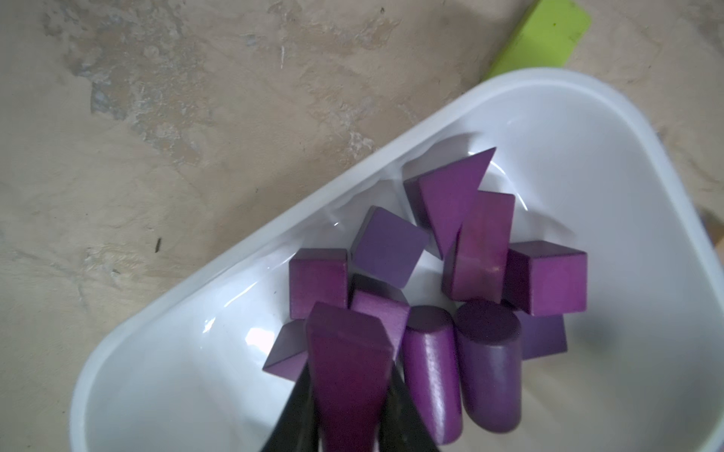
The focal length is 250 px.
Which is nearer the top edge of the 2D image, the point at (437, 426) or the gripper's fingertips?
the gripper's fingertips
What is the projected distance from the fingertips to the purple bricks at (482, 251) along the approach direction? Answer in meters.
0.054
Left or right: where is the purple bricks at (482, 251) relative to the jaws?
right
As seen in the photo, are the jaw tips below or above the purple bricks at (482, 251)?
below
